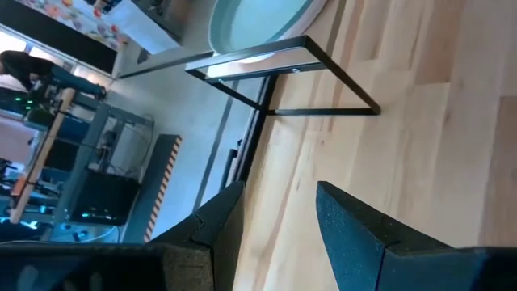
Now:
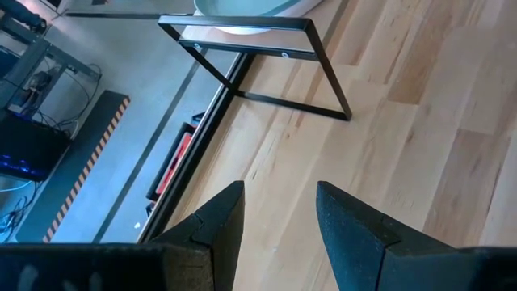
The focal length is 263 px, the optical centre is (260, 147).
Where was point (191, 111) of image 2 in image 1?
[236, 137]
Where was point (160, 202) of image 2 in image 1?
hidden
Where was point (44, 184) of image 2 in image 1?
[125, 226]
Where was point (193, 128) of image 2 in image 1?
[237, 152]
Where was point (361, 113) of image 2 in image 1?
[390, 104]
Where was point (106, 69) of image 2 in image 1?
[157, 116]
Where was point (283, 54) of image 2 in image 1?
[294, 70]
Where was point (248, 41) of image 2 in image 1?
[262, 66]
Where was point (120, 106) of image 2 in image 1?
[174, 145]
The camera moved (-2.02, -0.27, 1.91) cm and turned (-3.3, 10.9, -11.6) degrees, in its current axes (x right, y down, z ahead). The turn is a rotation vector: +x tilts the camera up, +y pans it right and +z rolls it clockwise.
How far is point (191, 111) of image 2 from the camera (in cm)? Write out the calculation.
Match in image 1: (236, 137)
Lens distortion: small
Corrected for the turn = (236, 137) rotated by (3.3, -10.9, 11.6) degrees = (188, 111)
Parallax in x = 188 − 191 = -3 px, too small to triangulate
Depth ≈ 183.9 cm
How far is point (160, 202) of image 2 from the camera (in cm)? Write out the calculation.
Match in image 1: hidden, so can't triangulate
Depth ≈ 41.8 cm
